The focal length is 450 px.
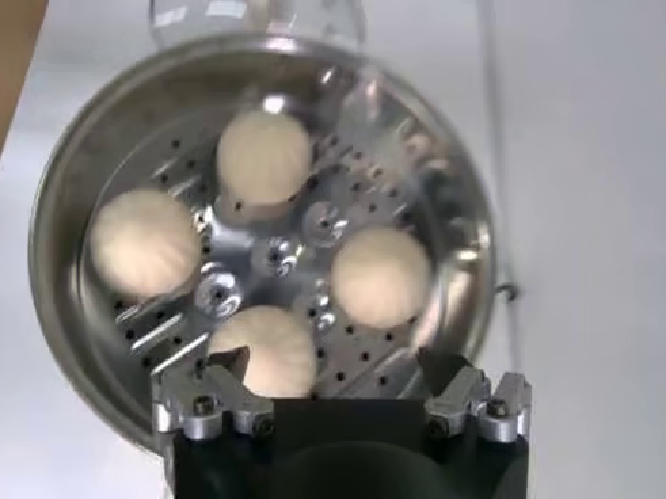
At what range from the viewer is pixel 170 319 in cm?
32.3

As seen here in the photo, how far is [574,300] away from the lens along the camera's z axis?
0.554 metres

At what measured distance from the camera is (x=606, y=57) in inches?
27.68

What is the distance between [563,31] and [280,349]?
697 mm

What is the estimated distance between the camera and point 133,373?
304 mm

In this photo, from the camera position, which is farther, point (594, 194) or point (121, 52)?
point (594, 194)

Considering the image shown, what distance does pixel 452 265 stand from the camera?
1.102 ft

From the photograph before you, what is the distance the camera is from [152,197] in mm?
304

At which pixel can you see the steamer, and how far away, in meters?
(79, 163), 0.290 meters

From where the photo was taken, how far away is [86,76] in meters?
0.528

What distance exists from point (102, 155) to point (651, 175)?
2.315ft

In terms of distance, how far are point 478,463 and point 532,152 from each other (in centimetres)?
56.0

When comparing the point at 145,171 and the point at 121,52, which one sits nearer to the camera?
the point at 145,171

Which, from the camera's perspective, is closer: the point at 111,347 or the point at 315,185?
the point at 111,347

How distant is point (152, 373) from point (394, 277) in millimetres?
183

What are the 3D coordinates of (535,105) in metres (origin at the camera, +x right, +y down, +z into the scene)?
(0.287, -0.205, 0.642)

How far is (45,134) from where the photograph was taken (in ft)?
1.629

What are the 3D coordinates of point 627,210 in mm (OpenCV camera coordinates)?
(400, -53, 618)
